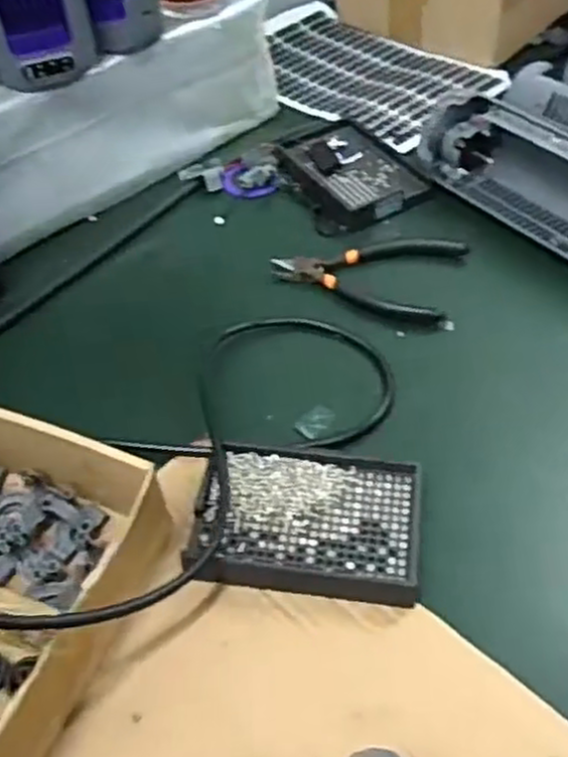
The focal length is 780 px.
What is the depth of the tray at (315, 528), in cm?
47.0
